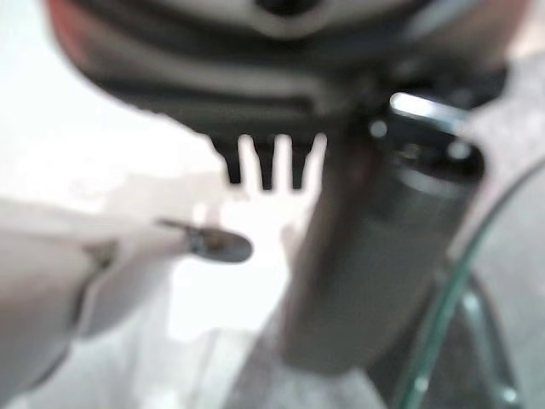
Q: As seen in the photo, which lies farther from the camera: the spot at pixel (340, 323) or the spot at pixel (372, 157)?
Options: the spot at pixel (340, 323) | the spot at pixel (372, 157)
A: the spot at pixel (340, 323)
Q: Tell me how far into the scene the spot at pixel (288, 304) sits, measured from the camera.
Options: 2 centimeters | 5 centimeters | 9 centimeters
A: 9 centimeters
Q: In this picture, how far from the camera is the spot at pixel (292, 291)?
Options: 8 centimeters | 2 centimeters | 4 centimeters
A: 8 centimeters
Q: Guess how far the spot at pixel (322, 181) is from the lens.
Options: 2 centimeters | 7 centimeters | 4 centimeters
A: 7 centimeters
